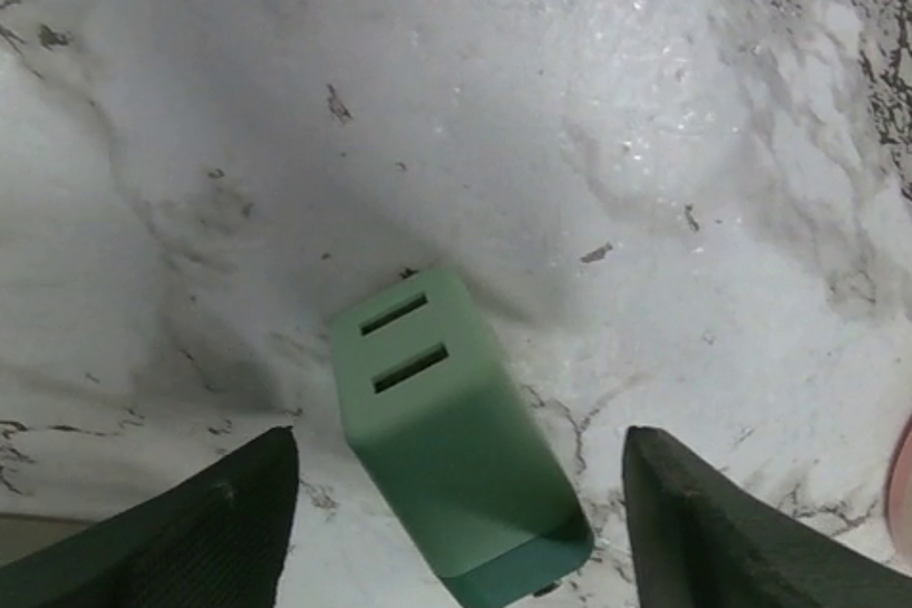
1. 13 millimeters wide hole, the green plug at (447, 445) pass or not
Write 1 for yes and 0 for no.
0
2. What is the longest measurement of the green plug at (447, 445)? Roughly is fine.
57 millimeters
